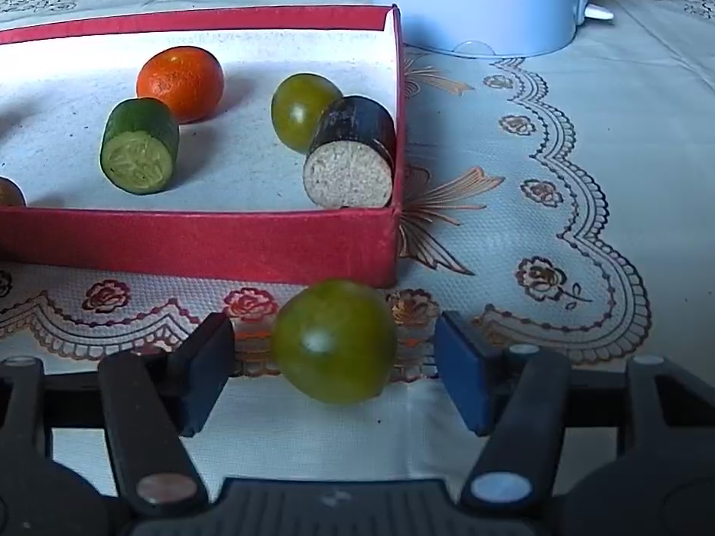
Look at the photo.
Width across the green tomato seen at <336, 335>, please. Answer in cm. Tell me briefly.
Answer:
3.3 centimetres
